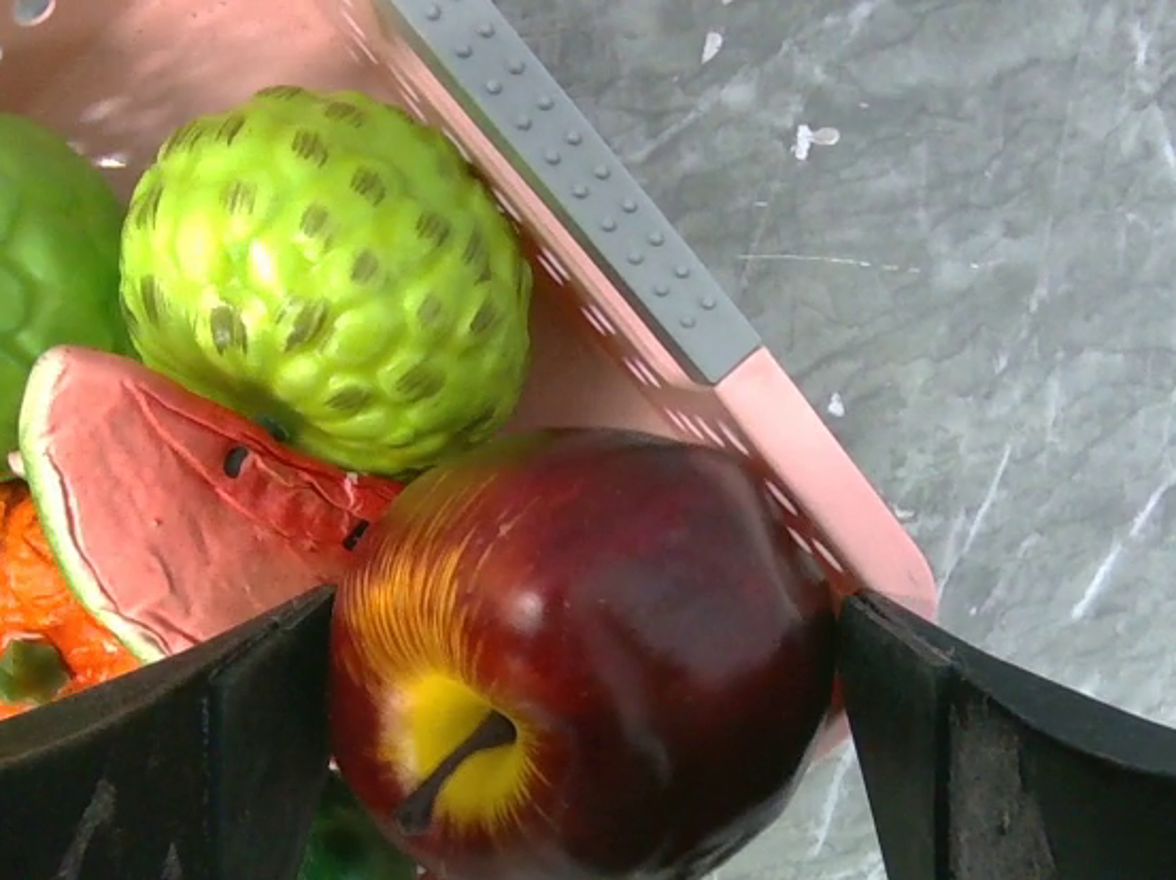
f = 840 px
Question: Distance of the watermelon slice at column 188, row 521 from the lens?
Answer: 12 centimetres

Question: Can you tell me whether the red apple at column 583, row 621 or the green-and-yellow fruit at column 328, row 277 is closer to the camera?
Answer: The red apple

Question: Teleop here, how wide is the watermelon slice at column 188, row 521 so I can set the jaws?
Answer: 4 centimetres

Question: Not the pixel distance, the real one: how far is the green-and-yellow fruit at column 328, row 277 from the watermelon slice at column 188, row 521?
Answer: 4 centimetres

